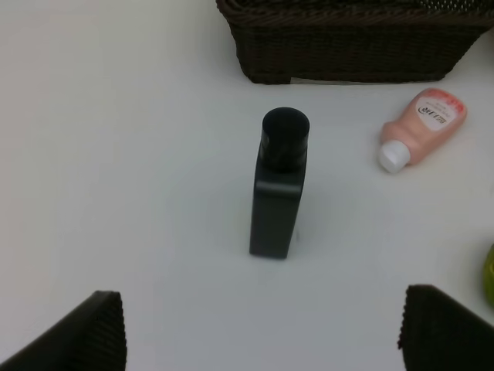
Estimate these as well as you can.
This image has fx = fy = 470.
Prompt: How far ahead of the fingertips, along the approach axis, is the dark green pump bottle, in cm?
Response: About 19.1 centimeters, forward only.

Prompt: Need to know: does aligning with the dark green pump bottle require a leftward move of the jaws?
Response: No.

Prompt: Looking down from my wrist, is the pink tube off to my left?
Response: No.

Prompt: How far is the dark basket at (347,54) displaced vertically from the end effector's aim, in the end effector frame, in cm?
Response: Looks like 1.2 centimeters up.

